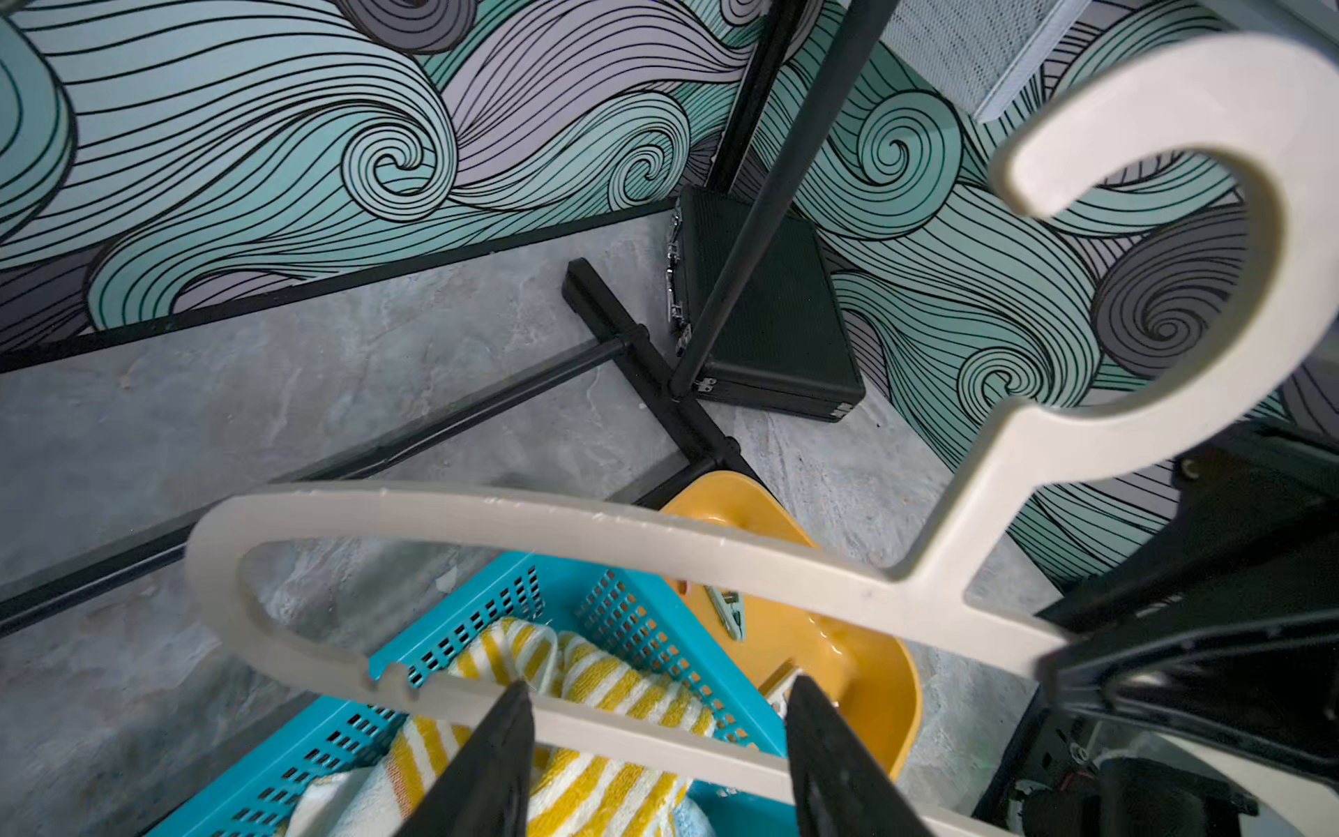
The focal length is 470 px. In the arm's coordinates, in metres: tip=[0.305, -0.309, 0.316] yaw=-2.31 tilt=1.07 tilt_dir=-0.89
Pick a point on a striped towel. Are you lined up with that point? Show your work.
Striped towel: at (593, 794)
Where the gripper would land if lowered straight down: (593, 723)
Gap right in the image ~ 0.012 m
Gap up in the image ~ -0.023 m
Image right, in the arm's axes = (cos(yaw), sin(yaw)) = (cos(-2.31), sin(-2.31)) = (-0.674, -0.739)
Image up, in the arm's axes = (-sin(yaw), cos(yaw)) = (0.739, -0.674)
Move = gap right * image right + gap up * image up = 0.012 * (-0.674, -0.739) + (-0.023) * (0.739, -0.674) = (-0.025, 0.007) m
New position = tip + move = (0.305, -0.309) + (-0.025, 0.007) = (0.280, -0.302) m
Length of the move = sqrt((-0.025)**2 + 0.007**2) = 0.026 m
Lined up (within 0.02 m)? 0.026 >= 0.02, so no
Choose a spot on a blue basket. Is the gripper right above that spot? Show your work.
Blue basket: at (616, 605)
Where the gripper would land if lowered straight down: (593, 723)
Gap right in the image ~ 0.030 m
Gap up in the image ~ 0.076 m
Image right, in the arm's axes = (cos(yaw), sin(yaw)) = (cos(-2.31), sin(-2.31)) = (-0.674, -0.739)
Image up, in the arm's axes = (-sin(yaw), cos(yaw)) = (0.739, -0.674)
Move = gap right * image right + gap up * image up = 0.030 * (-0.674, -0.739) + 0.076 * (0.739, -0.674) = (0.036, -0.073) m
New position = tip + move = (0.305, -0.309) + (0.036, -0.073) = (0.341, -0.382) m
Length of the move = sqrt(0.036**2 + (-0.073)**2) = 0.081 m
Lined up (within 0.02 m)? 0.081 >= 0.02, so no
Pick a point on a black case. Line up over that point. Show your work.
Black case: at (778, 364)
Where the gripper would land if lowered straight down: (593, 723)
Gap right in the image ~ 0.197 m
Gap up in the image ~ 0.324 m
Image right, in the arm's axes = (cos(yaw), sin(yaw)) = (cos(-2.31), sin(-2.31)) = (-0.674, -0.739)
Image up, in the arm's axes = (-sin(yaw), cos(yaw)) = (0.739, -0.674)
Move = gap right * image right + gap up * image up = 0.197 * (-0.674, -0.739) + 0.324 * (0.739, -0.674) = (0.107, -0.364) m
New position = tip + move = (0.305, -0.309) + (0.107, -0.364) = (0.412, -0.673) m
Length of the move = sqrt(0.107**2 + (-0.364)**2) = 0.379 m
Lined up before the move (within 0.02 m)? 0.379 >= 0.02, so no
